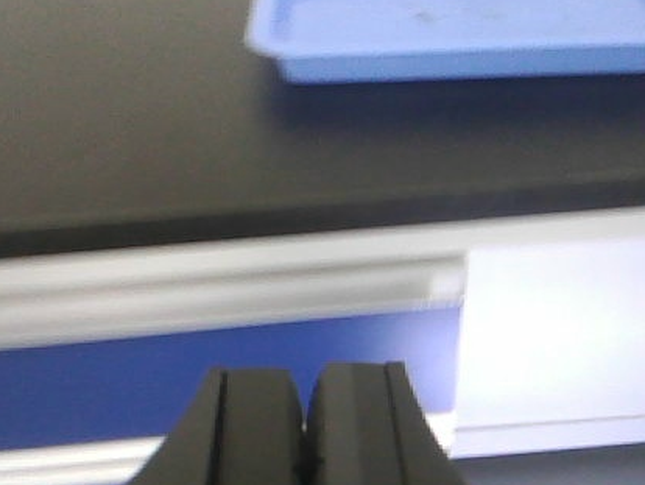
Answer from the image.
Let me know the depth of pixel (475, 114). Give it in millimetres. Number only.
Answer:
462
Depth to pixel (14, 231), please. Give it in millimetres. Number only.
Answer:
390
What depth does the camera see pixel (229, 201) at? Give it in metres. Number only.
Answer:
0.40
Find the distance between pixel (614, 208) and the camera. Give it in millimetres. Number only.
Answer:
417
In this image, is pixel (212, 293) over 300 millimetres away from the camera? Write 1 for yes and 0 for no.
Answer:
1
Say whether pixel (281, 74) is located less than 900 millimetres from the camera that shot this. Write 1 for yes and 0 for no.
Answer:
1
